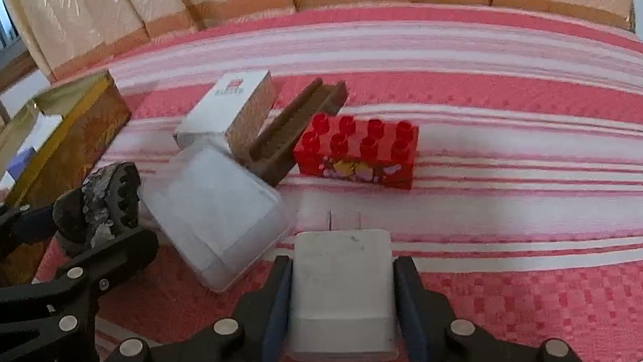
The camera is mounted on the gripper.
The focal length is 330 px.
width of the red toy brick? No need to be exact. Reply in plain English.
3cm wide.
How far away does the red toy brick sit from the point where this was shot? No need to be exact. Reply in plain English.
It's 16cm away.
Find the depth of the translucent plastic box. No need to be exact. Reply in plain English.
Somewhere near 15cm.
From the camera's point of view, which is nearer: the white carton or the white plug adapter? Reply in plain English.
It's the white plug adapter.
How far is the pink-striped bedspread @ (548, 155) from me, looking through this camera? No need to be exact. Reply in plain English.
I'd estimate 17cm.
